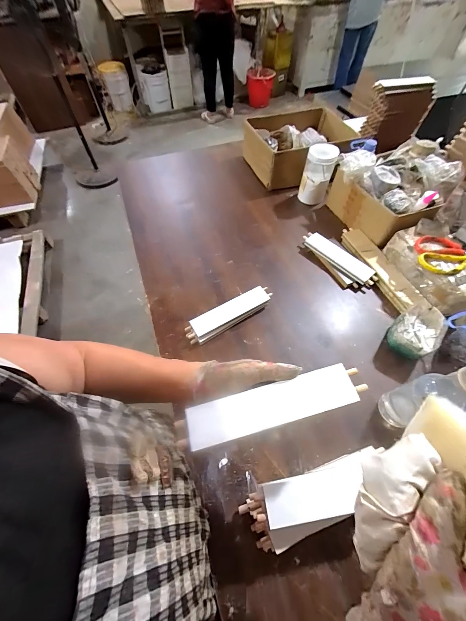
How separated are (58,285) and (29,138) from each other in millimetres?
1200

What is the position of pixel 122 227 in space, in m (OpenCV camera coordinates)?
(-0.798, -0.601, 1.814)

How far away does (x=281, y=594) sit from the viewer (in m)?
0.36

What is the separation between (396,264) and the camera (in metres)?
0.63

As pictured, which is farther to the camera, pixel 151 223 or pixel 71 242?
pixel 71 242

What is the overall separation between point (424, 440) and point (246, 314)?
0.41 m

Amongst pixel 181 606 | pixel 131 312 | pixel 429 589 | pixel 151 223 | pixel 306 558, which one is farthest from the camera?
pixel 131 312

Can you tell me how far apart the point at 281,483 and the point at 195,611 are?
164 mm

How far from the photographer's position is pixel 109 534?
178 millimetres

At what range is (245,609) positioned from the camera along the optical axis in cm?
35.1

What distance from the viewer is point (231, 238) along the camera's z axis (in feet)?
2.42

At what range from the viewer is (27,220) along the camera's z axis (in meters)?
1.88

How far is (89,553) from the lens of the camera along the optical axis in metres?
0.16

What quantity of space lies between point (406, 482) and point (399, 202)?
65.0cm

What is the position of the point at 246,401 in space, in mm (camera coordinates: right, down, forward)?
(16, 106, 292)

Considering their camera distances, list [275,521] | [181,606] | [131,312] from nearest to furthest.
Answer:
1. [181,606]
2. [275,521]
3. [131,312]

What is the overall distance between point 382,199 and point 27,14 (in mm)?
2220

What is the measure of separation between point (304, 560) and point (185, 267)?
633 mm

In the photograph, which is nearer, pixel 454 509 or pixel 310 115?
pixel 454 509

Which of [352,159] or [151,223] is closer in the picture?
[352,159]

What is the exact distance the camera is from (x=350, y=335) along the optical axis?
22.70 inches

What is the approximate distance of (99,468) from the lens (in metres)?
0.20

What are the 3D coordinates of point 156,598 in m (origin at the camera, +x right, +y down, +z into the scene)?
(-0.057, 0.216, 0.188)
